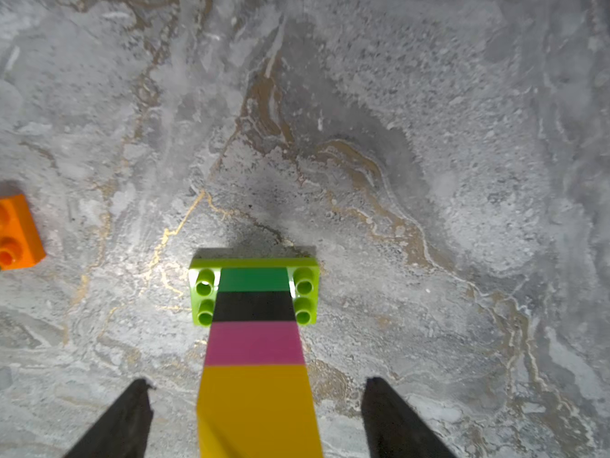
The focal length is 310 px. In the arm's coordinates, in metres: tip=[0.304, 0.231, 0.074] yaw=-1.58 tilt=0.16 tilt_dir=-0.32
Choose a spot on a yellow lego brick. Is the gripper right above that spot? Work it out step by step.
Yellow lego brick: at (257, 419)
Where the gripper would land: (256, 282)
Offset right in the picture ≈ -0.002 m
Offset up in the picture ≈ 0.009 m (as if seen from straight overhead; perspective puts the point's pixel below the landing spot)
Picture right, in the arm's axes = (cos(yaw), sin(yaw)) = (cos(-1.58), sin(-1.58)) = (-0.009, -1.000)
Picture up, in the arm's axes = (-sin(yaw), cos(yaw)) = (1.000, -0.009)
Move = offset right × picture right + offset up × picture up = -0.002 × (-0.009, -1.000) + 0.009 × (1.000, -0.009) = (0.009, 0.002) m
Target = tip + move = (0.304, 0.231) + (0.009, 0.002) = (0.313, 0.233) m
Length of the move = √(0.009² + 0.002²) = 0.009 m
Lined up (within 0.02 m)? 0.009 < 0.02, so yes
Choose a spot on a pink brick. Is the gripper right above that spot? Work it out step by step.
Pink brick: at (242, 343)
Where the gripper would land: (256, 282)
Offset right in the picture ≈ -0.006 m
Offset up in the picture ≈ 0.012 m (as if seen from straight overhead; perspective puts the point's pixel below the landing spot)
Picture right, in the arm's axes = (cos(yaw), sin(yaw)) = (cos(-1.58), sin(-1.58)) = (-0.009, -1.000)
Picture up, in the arm's axes = (-sin(yaw), cos(yaw)) = (1.000, -0.009)
Move = offset right × picture right + offset up × picture up = -0.006 × (-0.009, -1.000) + 0.012 × (1.000, -0.009) = (0.012, 0.006) m
Target = tip + move = (0.304, 0.231) + (0.012, 0.006) = (0.316, 0.237) m
Length of the move = √(0.012² + 0.006²) = 0.013 m
Lined up (within 0.02 m)? 0.013 < 0.02, so yes
